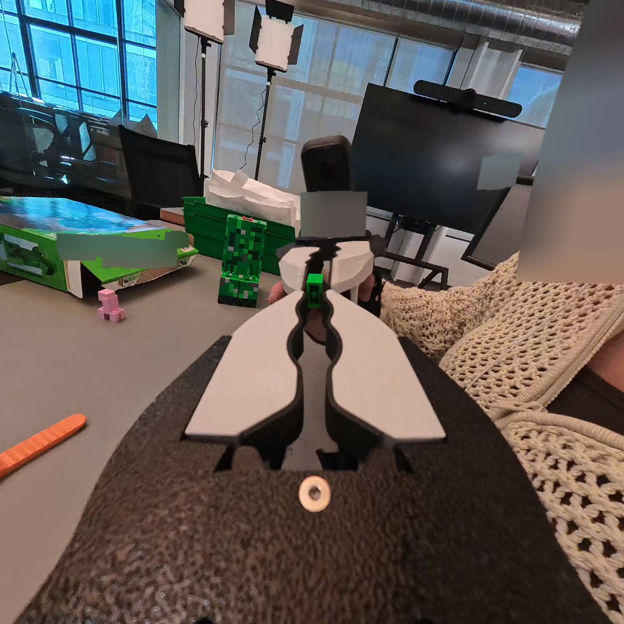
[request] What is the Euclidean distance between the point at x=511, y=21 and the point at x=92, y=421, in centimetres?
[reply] ~427.4cm.
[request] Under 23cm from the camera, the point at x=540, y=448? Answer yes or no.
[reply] Yes.
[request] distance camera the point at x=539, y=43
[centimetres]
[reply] ~266.9cm.
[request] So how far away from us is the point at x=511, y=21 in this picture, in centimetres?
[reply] ~253.4cm.
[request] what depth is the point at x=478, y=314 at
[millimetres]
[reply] ~313mm.
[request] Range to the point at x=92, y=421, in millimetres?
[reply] ~226mm.
